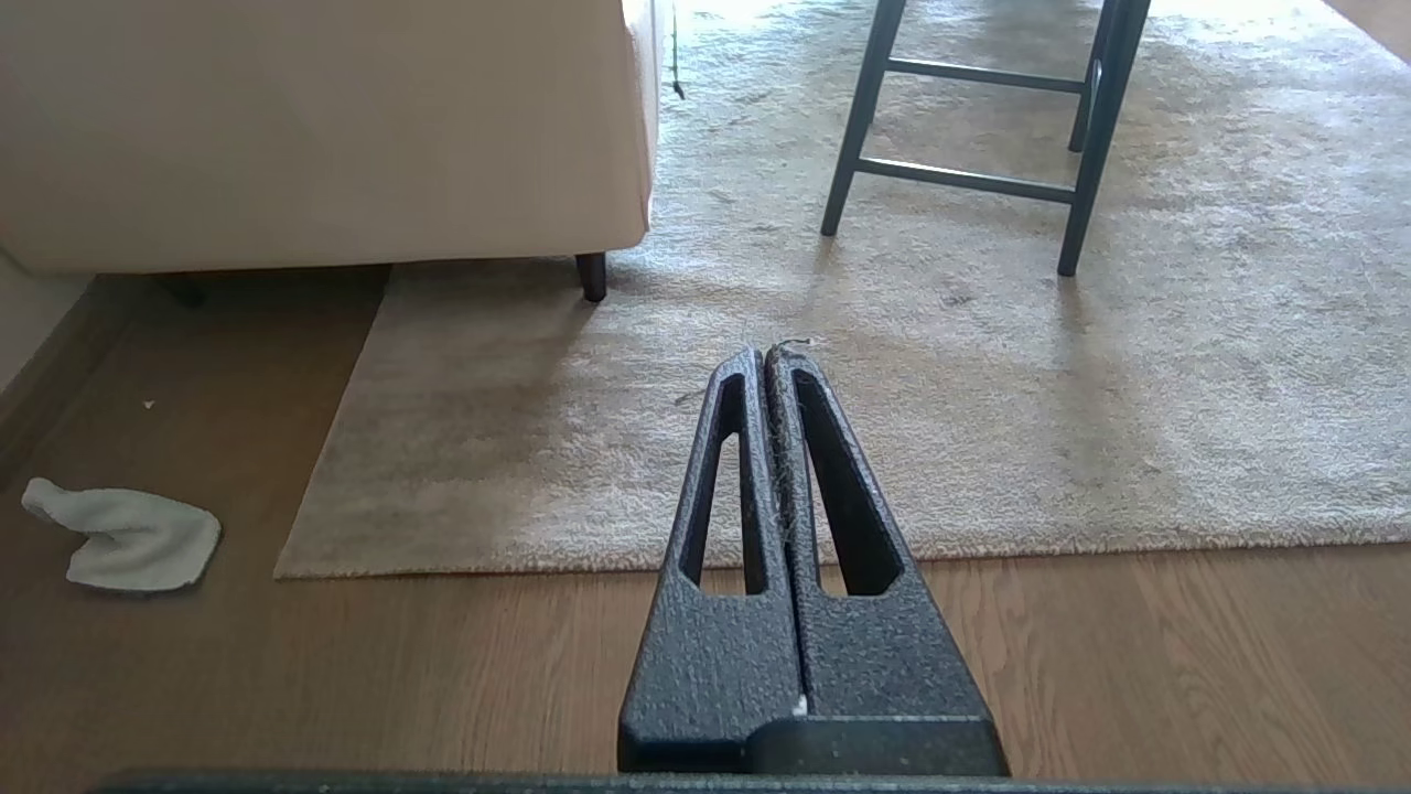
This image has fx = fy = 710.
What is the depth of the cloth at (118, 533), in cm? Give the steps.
Real size ≈ 11.7 cm
Opposite edges: (111, 590), (124, 489)
Size in pixels = √((124 − 111)² + (590 − 489)²) = 102 px
Distance = focal length × real size / size in pixels = 710 × 11.7 / 102 = 81.4 cm
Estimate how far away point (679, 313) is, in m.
1.067
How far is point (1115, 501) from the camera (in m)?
0.840
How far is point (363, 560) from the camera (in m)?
0.829
